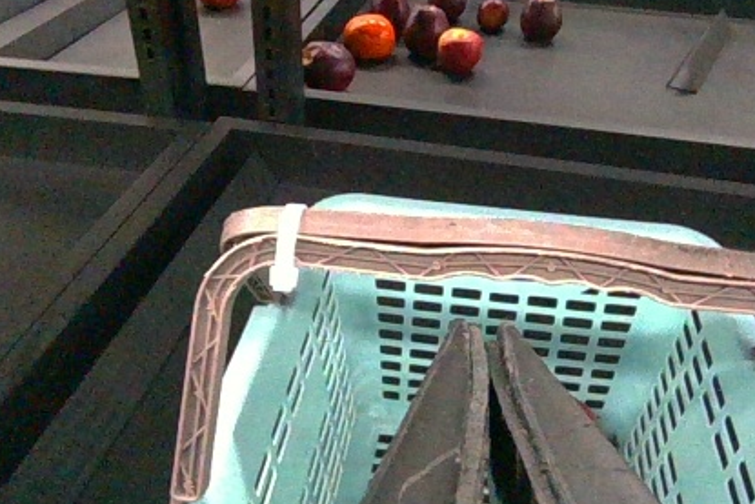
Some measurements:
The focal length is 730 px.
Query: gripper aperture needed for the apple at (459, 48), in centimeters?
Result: 7.6 cm
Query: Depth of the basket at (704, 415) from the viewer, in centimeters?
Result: 44.0 cm
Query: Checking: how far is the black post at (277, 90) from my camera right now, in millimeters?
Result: 883 mm
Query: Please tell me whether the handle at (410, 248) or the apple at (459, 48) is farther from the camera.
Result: The apple
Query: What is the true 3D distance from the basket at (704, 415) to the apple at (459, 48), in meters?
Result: 0.862 m
